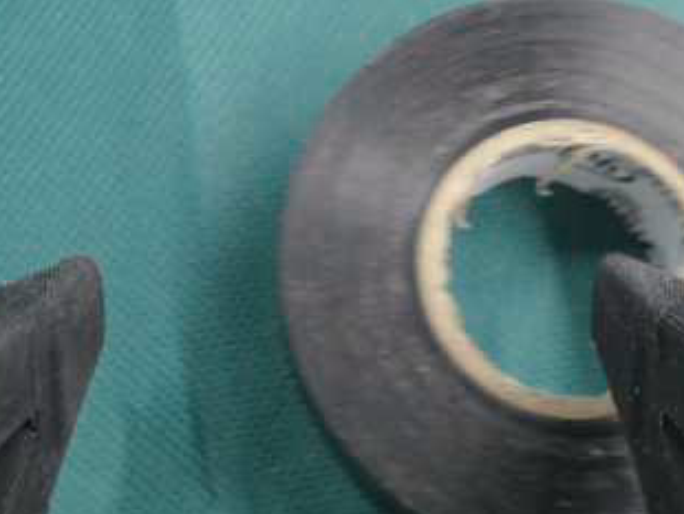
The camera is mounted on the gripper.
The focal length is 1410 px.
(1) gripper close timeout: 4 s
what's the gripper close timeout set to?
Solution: 4 s
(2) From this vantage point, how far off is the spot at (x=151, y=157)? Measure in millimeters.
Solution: 186 millimeters
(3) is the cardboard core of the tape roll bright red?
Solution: No, the core is a tan or beige color.
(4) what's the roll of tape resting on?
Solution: a teal textured surface
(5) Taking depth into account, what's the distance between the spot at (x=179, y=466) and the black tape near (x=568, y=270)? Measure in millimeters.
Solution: 57 millimeters
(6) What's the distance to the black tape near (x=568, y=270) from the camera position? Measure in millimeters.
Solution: 186 millimeters
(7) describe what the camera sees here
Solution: A roll of dark tape with a tan core lies on a teal textured surface, with two dark gripper fingers reaching in from the left and right edges.
